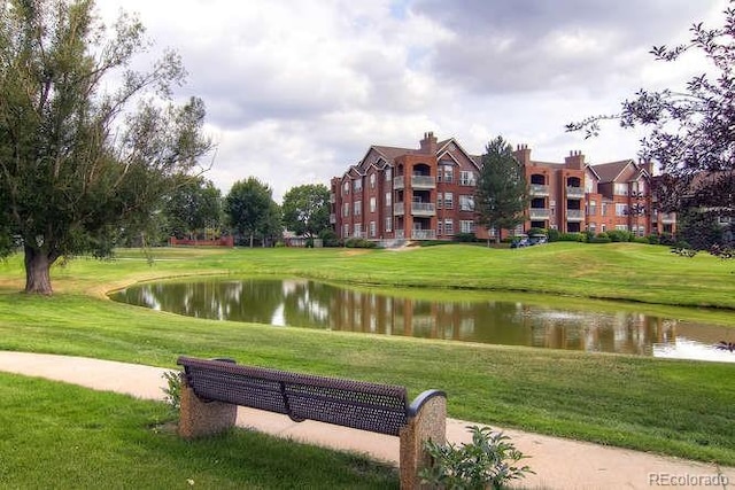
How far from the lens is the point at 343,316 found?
76.9 ft

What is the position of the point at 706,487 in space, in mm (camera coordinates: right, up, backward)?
(2790, -1992, -5113)

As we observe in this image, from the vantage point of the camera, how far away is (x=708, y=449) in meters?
6.17

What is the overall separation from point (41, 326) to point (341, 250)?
5313 centimetres

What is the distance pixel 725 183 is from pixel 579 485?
350 cm

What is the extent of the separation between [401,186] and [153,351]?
56.2 meters

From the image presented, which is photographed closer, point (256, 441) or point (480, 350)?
point (256, 441)

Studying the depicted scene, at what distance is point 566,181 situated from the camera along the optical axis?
76.1 meters

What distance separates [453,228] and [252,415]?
211ft

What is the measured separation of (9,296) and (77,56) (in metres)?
8.85

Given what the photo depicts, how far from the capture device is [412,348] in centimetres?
1314

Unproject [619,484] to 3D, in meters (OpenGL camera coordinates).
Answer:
(2.06, -1.96, -5.07)

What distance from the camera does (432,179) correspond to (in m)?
67.1

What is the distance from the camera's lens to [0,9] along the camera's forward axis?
2056 centimetres

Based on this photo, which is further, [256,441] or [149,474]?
[256,441]

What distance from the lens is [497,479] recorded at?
4.15 meters

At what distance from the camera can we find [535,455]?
18.8 ft

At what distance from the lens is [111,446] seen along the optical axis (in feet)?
18.0

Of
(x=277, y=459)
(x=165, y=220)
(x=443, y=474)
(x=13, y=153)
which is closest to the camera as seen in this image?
(x=443, y=474)

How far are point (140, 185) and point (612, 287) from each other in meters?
23.2

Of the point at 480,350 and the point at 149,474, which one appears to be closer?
the point at 149,474

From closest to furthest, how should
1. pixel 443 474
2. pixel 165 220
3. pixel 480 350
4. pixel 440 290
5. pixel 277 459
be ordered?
pixel 443 474
pixel 277 459
pixel 480 350
pixel 165 220
pixel 440 290

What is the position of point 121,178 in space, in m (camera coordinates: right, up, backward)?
(-8.92, 2.41, -22.52)
